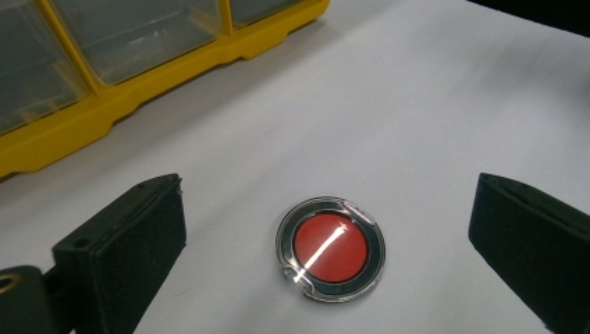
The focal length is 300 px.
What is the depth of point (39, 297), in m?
0.048
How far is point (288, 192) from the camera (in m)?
0.200
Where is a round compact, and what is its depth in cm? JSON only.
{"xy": [330, 245], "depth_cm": 17.0}
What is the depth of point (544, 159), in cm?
22.8
